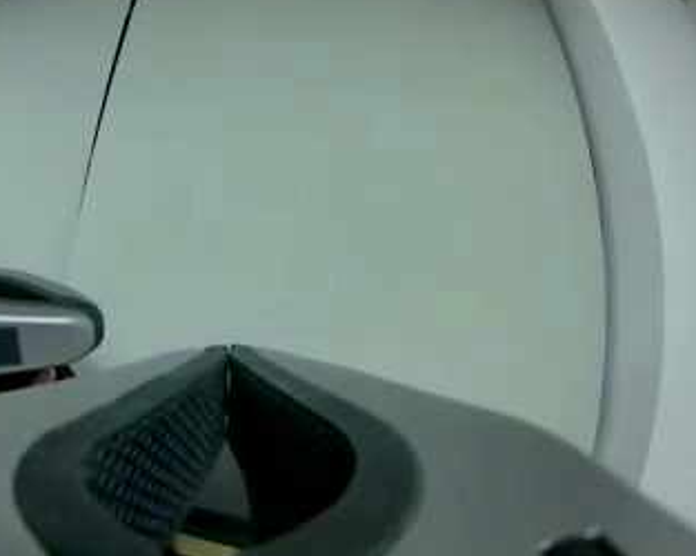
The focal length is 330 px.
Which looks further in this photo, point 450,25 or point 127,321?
point 450,25

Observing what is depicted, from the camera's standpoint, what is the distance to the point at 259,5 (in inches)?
36.63

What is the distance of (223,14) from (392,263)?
1.042 m

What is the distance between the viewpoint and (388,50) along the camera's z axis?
1.019 meters

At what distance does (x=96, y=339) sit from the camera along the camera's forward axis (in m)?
0.135

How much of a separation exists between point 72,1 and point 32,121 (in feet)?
2.084

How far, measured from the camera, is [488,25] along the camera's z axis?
1.115 m

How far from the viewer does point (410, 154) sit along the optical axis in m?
1.016

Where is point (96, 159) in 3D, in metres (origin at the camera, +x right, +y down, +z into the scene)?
(-0.785, -0.351, 0.812)

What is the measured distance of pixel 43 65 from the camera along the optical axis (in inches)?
29.62

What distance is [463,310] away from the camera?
1.036 meters

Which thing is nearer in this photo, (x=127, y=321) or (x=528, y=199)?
(x=127, y=321)

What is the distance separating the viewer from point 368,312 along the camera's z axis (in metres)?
0.977

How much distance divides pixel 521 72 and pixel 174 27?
4.326ft

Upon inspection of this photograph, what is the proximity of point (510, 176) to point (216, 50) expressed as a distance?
107.1 centimetres

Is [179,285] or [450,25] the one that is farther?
[450,25]

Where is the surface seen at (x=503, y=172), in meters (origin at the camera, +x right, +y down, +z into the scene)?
(0.517, -0.312, 1.082)

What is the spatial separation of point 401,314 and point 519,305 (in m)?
0.383

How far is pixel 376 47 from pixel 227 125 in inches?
23.39

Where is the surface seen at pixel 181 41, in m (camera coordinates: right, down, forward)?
(-0.541, -0.821, 0.870)

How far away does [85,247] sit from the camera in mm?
809
